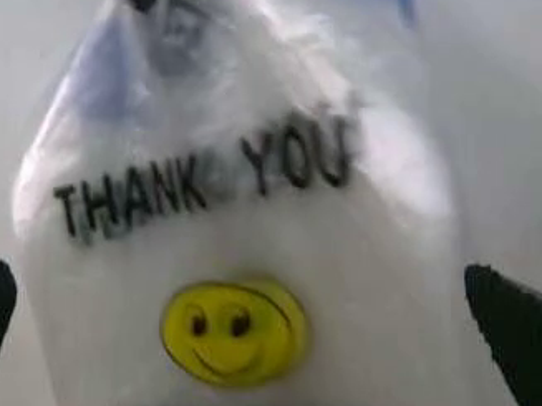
So how far away from us is the surface at (372, 199) in this picture?
=> 0.285 meters
is the surface at (206, 101) further away than 0.2 meters from cam
=> yes
Could you check which is nearer to the camera, the surface at (194, 231) or the surface at (27, 95)?
=> the surface at (194, 231)
Find the distance between the surface at (70, 95) and the camera.
=> 0.381 meters
Estimate the camera's range to the surface at (372, 101).
=> 0.286 meters
I'd like the distance from the camera to the surface at (143, 128).
=> 0.375 meters
how far is the surface at (143, 128) from the surface at (70, 95) in real life
=> 0.060 meters
